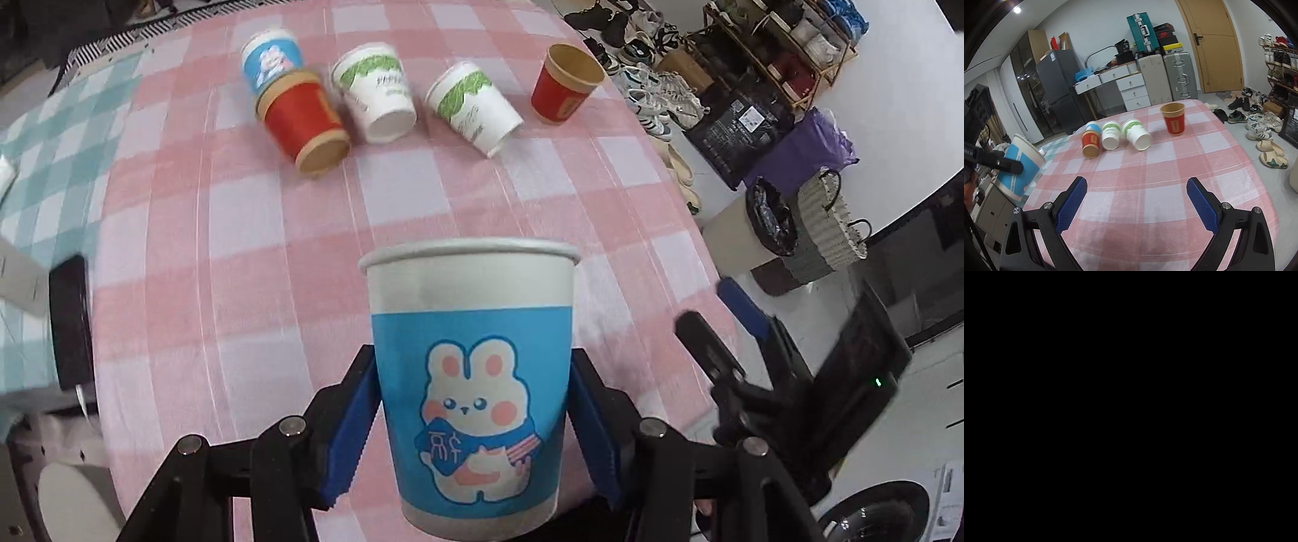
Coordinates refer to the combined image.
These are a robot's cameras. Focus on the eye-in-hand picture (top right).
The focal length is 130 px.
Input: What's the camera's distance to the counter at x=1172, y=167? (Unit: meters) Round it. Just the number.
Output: 0.28
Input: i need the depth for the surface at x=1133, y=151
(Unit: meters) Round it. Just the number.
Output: 0.38
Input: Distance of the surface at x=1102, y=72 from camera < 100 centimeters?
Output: Nope
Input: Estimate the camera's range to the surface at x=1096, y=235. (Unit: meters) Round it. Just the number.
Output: 0.19
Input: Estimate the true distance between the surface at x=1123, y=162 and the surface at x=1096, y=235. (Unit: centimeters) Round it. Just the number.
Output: 21
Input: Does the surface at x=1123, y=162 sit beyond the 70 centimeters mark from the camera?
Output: Nope
